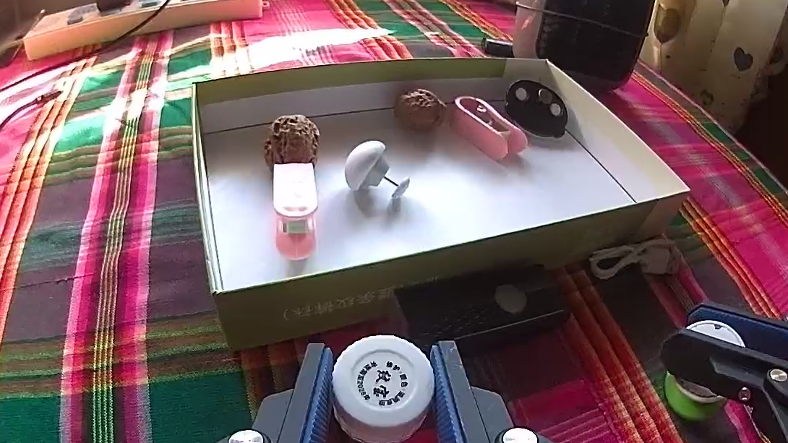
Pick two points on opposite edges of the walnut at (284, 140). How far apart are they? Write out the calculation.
Physical size ≈ 2.6 cm
Edge pixels: (265, 140), (318, 140)
Size in pixels = 318 − 265 = 53 px
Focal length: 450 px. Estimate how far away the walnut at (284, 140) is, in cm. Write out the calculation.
Distance from the camera = focal length × physical size ÷ size in pixels = 450 × 2.6 ÷ 53 = 22.1 cm
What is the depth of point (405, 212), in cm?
21.2
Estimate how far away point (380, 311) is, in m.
0.163
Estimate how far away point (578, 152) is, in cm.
27.0
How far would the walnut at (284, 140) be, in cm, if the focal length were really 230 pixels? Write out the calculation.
Distance from the camera = focal length × physical size ÷ size in pixels = 230 × 2.6 ÷ 53 = 11.3 cm
